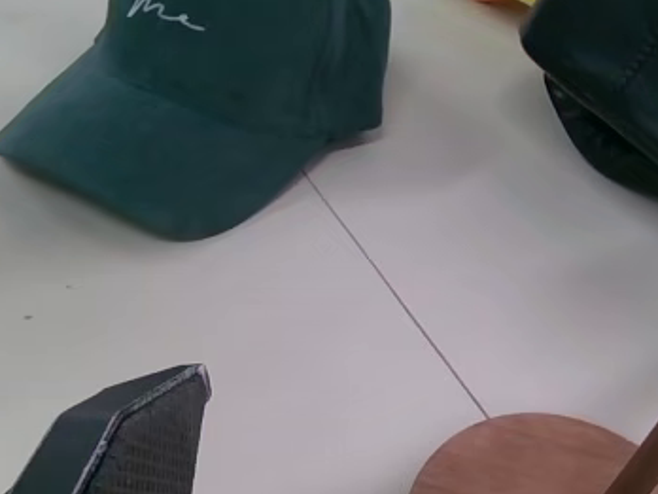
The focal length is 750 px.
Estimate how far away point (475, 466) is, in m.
0.317
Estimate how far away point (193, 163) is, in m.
0.398
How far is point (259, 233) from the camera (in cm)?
40.6
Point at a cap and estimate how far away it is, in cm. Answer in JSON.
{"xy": [237, 57], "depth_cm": 40.6}
